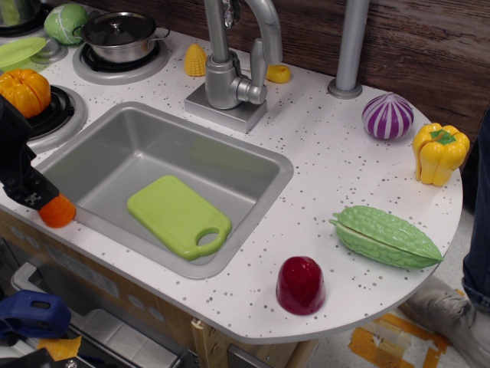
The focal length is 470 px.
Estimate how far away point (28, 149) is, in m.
0.44
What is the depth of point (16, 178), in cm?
36.4
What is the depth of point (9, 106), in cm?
36.1
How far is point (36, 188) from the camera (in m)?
0.39
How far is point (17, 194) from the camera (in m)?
0.38
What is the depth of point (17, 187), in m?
0.36
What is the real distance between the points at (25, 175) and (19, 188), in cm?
2.3
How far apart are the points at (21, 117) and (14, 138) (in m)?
0.02
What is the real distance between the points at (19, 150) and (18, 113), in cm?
2.9
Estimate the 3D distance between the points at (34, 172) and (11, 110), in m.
0.06
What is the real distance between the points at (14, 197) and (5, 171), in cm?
2.4
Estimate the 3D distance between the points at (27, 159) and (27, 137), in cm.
7.9
